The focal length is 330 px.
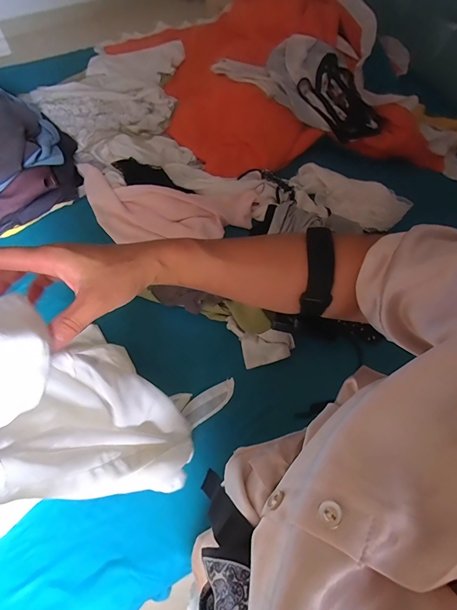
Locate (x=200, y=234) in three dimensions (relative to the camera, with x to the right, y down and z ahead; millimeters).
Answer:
(-76, -190, 904)

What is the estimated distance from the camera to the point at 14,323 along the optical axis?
20.9 cm

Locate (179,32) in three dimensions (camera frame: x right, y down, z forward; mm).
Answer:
(-207, -1148, 1406)

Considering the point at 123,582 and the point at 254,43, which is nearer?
the point at 123,582

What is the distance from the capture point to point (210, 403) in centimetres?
73.1

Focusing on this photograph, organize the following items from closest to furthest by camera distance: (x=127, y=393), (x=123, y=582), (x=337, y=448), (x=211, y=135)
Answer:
(x=337, y=448), (x=127, y=393), (x=123, y=582), (x=211, y=135)

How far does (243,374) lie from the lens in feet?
2.503

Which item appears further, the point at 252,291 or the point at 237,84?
the point at 237,84

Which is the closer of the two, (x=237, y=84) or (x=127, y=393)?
(x=127, y=393)

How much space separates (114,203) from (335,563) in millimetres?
985

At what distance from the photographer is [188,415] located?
2.331 feet

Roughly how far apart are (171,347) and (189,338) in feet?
0.147

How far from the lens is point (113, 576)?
0.583 metres

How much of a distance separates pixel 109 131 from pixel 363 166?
869 millimetres

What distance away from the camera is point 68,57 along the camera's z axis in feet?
4.718

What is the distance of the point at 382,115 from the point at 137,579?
1437 millimetres

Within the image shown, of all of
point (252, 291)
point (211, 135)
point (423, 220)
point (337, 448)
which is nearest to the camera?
point (337, 448)

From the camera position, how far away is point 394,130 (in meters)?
1.104

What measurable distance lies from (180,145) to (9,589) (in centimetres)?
118.1

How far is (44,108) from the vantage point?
109.2 cm

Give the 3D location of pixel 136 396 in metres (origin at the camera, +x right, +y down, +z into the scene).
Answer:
(-0.110, 0.109, 0.399)

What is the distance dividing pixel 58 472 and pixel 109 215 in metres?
0.805

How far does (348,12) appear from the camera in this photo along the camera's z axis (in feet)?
3.931
